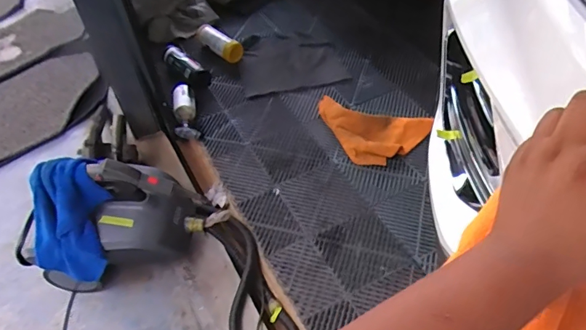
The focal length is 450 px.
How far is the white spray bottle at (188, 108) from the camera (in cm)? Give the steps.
Endpoints: (179, 83), (189, 140)
Real size ≈ 19.2 cm
Size in the image = √((189 - 179)² + (140 - 83)²) = 58 px
Distance = focal length × real size / size in the image = 450 × 19.2 / 58 = 149.0 cm
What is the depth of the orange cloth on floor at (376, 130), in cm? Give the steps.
Endpoints: (317, 107), (431, 130)
Real size ≈ 36.2 cm
Size in the image = √((431 - 317)² + (130 - 107)²) = 116 px
Distance = focal length × real size / size in the image = 450 × 36.2 / 116 = 140.4 cm
